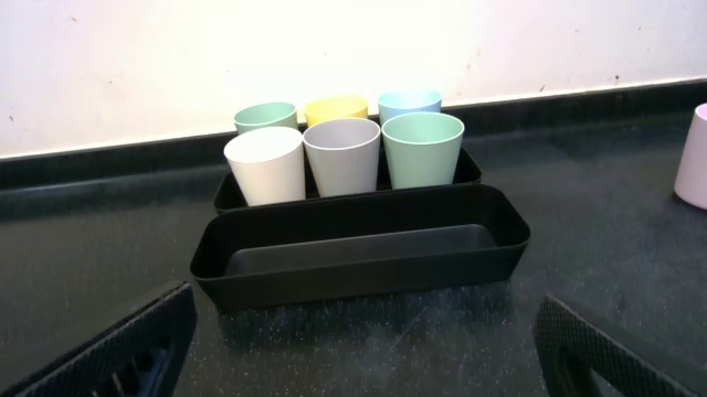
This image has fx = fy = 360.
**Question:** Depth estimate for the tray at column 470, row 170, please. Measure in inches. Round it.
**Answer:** 15 inches.

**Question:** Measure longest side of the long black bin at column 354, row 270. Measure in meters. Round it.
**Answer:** 0.28 meters.

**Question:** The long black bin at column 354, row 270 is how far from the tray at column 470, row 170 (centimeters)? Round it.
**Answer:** 19 centimeters.

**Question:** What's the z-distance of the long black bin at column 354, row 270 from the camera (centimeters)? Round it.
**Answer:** 28 centimeters.

